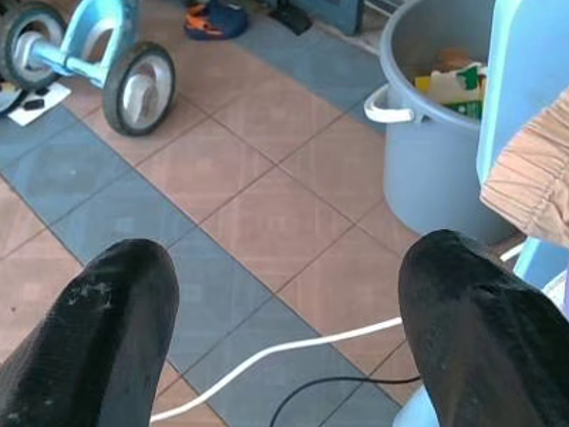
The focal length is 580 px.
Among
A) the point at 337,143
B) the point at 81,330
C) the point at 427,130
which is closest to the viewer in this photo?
the point at 81,330

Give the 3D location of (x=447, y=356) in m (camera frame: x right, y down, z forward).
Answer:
(0.024, 0.021, 0.084)

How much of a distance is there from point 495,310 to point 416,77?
3.011 ft

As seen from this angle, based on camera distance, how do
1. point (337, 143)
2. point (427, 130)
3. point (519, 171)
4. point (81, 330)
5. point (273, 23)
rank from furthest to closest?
point (273, 23)
point (337, 143)
point (427, 130)
point (519, 171)
point (81, 330)

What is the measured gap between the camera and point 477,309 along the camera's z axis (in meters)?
0.07

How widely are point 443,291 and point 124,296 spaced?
0.142ft

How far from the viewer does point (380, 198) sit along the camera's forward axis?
101.5 centimetres

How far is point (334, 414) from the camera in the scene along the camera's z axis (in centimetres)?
81.3

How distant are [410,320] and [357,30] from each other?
48.12 inches

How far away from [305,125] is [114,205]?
386mm

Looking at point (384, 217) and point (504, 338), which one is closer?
point (504, 338)

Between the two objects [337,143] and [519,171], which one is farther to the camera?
[337,143]

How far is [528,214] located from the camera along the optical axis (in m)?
0.25

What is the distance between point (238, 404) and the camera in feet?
2.70

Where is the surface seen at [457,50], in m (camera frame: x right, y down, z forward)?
(0.273, -0.257, 0.940)

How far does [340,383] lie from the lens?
0.84 metres

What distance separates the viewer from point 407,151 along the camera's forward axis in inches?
33.27

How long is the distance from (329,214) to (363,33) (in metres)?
0.47

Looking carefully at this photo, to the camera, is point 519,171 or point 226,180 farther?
point 226,180

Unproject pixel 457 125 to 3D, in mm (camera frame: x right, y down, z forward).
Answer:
(206, -104, 705)

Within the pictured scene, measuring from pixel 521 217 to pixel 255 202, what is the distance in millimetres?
780

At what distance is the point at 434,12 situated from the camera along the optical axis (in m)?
0.89

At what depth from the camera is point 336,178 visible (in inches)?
41.00
